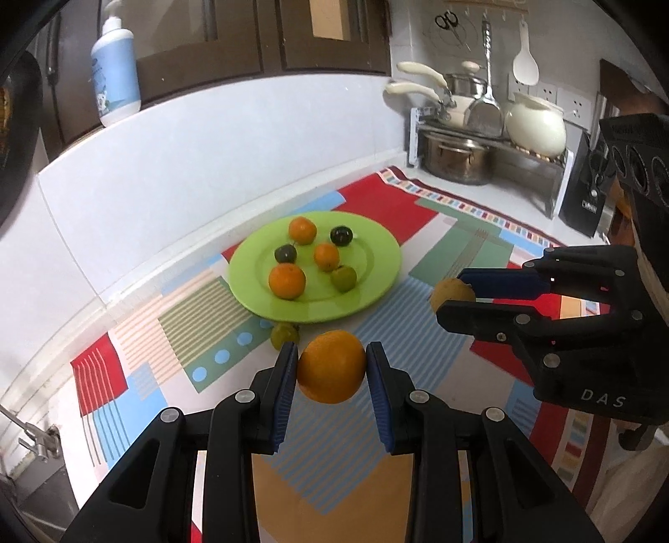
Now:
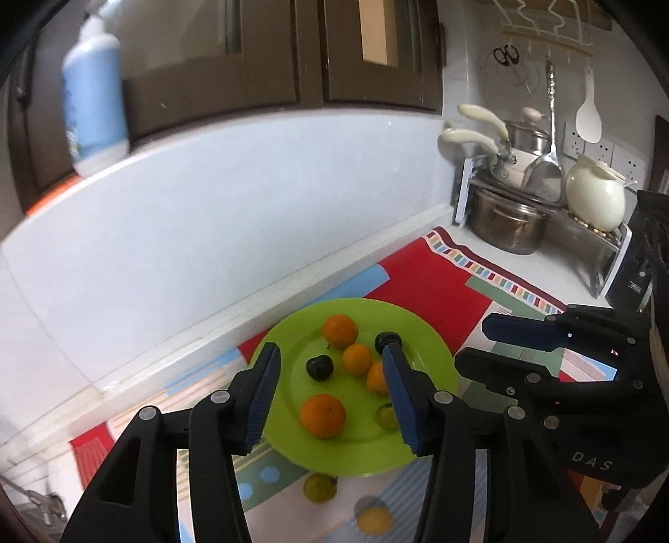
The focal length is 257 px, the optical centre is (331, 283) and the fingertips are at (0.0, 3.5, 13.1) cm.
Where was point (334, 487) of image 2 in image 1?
[297, 332]
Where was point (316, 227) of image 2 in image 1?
[281, 159]
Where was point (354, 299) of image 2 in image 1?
[315, 212]
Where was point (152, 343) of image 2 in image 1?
[152, 252]
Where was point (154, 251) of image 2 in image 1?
[158, 176]
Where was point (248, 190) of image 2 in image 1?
[227, 133]
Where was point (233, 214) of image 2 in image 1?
[217, 150]
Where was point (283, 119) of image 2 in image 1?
[252, 83]
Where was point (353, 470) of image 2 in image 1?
[312, 318]
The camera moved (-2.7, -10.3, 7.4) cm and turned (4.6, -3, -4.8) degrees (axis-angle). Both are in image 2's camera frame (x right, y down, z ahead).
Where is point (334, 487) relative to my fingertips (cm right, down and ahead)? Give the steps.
In image 1: (297, 332)
Lens distortion: too large to triangulate
Estimated depth ~ 16.1 cm
Right of the camera ~ 0.2 cm
Down from the camera ~ 16.6 cm
From the fingertips = (right, down, depth) - fingertips = (0.2, 16.6, 16.1) - (0.0, 3.5, 13.1) = (0.2, 13.1, 3.0) cm
Between the fingers? no
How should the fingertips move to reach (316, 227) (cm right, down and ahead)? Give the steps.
In image 1: (281, 159)
Lens distortion: too large to triangulate
Estimated depth ~ 31.1 cm
Right of the camera = (x - centre x) * depth / focal length = (316 - 331) * 31.1 / 257 = -1.8 cm
Down from the camera = (y - centre y) * depth / focal length = (227 - 283) * 31.1 / 257 = -6.8 cm
From the fingertips = (right, down, depth) - fingertips = (-1.8, -6.8, 31.1) - (0.0, 3.5, 13.1) = (-1.8, -10.3, 18.0) cm
Between the fingers? no
